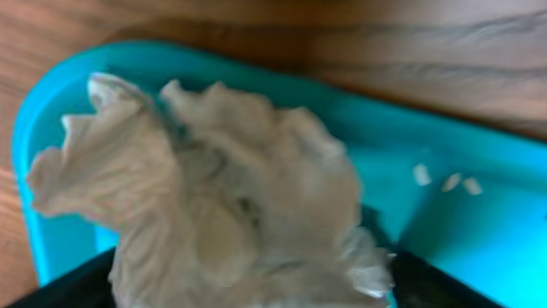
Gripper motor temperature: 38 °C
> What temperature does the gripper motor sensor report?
The gripper motor sensor reports 38 °C.
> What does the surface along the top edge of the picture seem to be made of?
Wood, or something wood-like
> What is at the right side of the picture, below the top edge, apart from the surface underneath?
A few small, pale bits
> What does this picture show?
A blurry close-up shows a crumpled, pale brownish piece of paper or tissue on a bright blue-teal tray, which rests on a wood-grain surface, with dark gripper parts at the bottom edge.
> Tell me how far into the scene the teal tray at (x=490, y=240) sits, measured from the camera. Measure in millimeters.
89 mm
